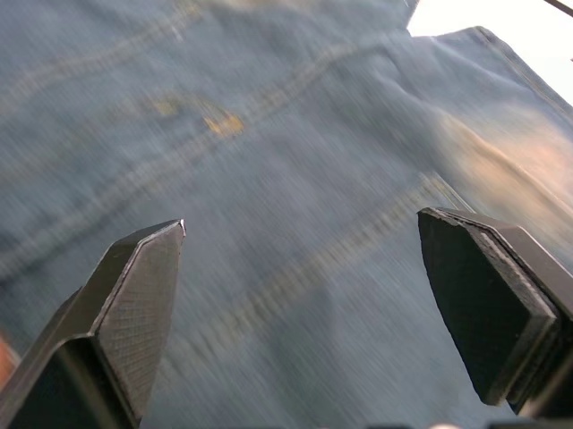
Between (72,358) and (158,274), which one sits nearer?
(72,358)

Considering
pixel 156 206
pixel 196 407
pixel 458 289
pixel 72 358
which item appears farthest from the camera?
pixel 156 206

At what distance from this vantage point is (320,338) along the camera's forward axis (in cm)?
13.8

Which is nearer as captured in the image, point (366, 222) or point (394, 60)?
point (366, 222)

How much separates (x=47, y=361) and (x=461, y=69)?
0.32 m

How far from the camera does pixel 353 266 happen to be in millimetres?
159

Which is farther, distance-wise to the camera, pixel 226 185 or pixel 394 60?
pixel 394 60

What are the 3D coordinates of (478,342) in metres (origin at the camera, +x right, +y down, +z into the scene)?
(0.039, 0.027, 0.071)

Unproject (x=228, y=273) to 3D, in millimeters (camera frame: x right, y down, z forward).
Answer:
(-23, 26, 143)

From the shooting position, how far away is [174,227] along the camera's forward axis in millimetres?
99

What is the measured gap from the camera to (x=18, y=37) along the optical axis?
193 millimetres

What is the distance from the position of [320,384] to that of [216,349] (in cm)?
4.1

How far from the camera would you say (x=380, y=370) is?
0.14 m

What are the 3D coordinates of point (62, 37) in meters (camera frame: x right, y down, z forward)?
(-0.130, -0.101, 0.202)

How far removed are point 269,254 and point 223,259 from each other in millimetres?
20

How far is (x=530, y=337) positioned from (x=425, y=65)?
0.821 feet

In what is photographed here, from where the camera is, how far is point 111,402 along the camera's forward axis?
0.06 m

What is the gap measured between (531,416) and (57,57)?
24.6 cm

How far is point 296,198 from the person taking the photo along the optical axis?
172mm

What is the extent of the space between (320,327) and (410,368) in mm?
39

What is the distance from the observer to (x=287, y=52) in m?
0.24

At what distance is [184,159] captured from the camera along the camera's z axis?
0.17 metres

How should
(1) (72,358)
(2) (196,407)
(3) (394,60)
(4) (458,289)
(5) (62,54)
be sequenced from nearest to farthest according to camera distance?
(1) (72,358), (4) (458,289), (2) (196,407), (5) (62,54), (3) (394,60)
